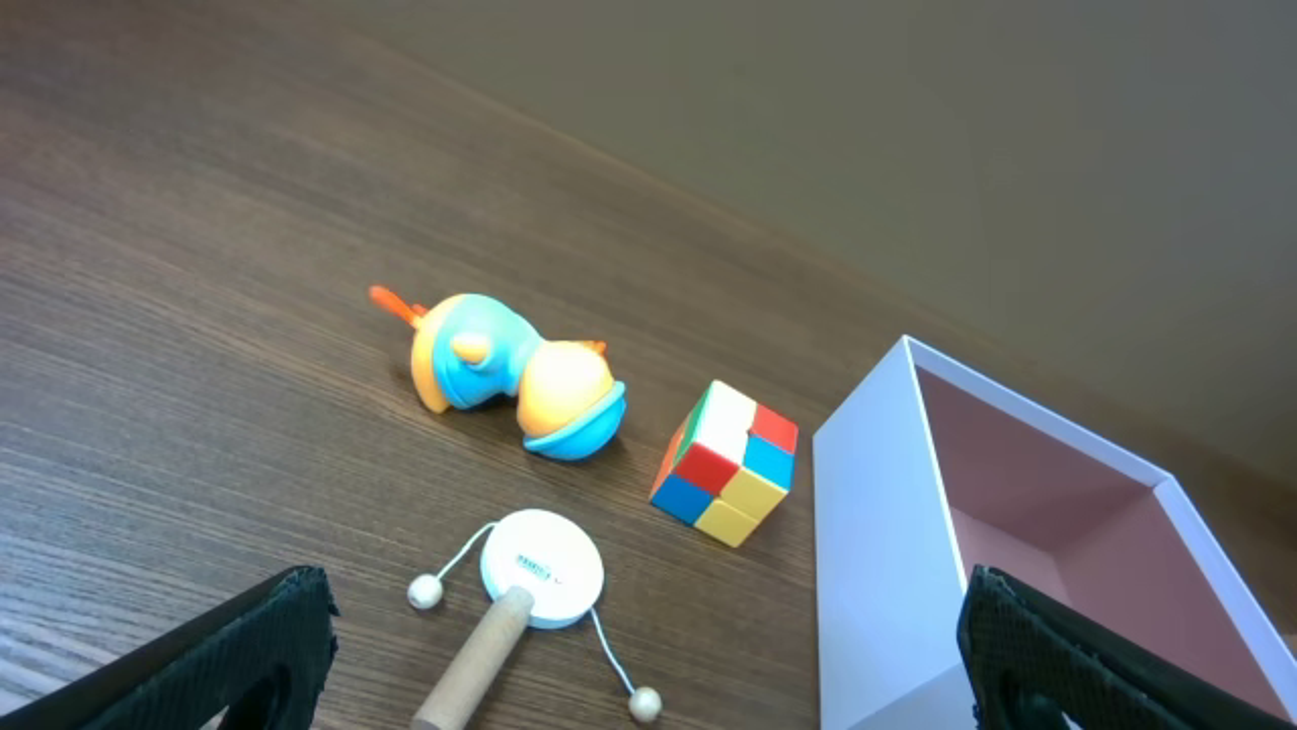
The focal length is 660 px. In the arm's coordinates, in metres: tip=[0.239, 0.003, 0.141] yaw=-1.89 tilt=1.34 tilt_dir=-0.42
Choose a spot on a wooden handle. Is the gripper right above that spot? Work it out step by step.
Wooden handle: at (477, 662)
Spot straight below the gripper: below the picture
Offset right in the picture ≈ 0.003 m
Offset up in the picture ≈ 0.052 m
Picture right, in the arm's axes = (cos(yaw), sin(yaw)) = (cos(-1.89), sin(-1.89)) = (-0.314, -0.949)
Picture up, in the arm's axes = (-sin(yaw), cos(yaw)) = (0.949, -0.314)
Move = offset right × picture right + offset up × picture up = 0.003 × (-0.314, -0.949) + 0.052 × (0.949, -0.314) = (0.048, -0.019) m
Target = tip + move = (0.239, 0.003) + (0.048, -0.019) = (0.287, -0.016) m
Distance to move = √(0.048² + (-0.019)²) = 0.052 m
Lined up (within 0.02 m)? 0.052 ≥ 0.02, so no
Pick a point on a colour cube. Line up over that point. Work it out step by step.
Colour cube: at (724, 461)
Spot straight below the gripper: below the picture
Offset right in the picture ≈ 0.085 m
Offset up in the picture ≈ 0.144 m
Picture right, in the arm's axes = (cos(yaw), sin(yaw)) = (cos(-1.89), sin(-1.89)) = (-0.314, -0.949)
Picture up, in the arm's axes = (-sin(yaw), cos(yaw)) = (0.949, -0.314)
Move = offset right × picture right + offset up × picture up = 0.085 × (-0.314, -0.949) + 0.144 × (0.949, -0.314) = (0.110, -0.126) m
Target = tip + move = (0.239, 0.003) + (0.110, -0.126) = (0.349, -0.123) m
Distance to move = √(0.110² + (-0.126)²) = 0.167 m
Lined up to begin with (within 0.02 m)? 0.167 ≥ 0.02, so no
